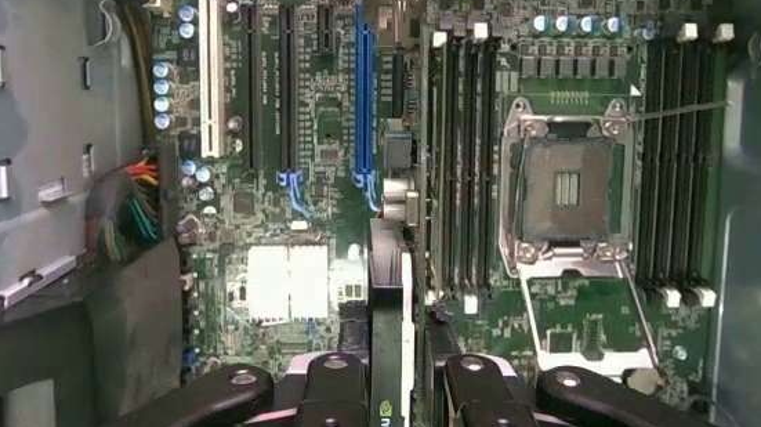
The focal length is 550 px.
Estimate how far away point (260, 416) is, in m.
0.093
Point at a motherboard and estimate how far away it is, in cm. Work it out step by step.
Pixel: (540, 100)
Edge pixels: (160, 136), (718, 149)
Size in pixels = √((718 - 160)² + (149 - 136)²) = 558 px
Physical size ≈ 31.6 cm
Depth = focal length × physical size / size in pixels = 550 × 31.6 / 558 = 31.1 cm
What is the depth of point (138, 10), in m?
0.274
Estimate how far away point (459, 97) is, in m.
0.301
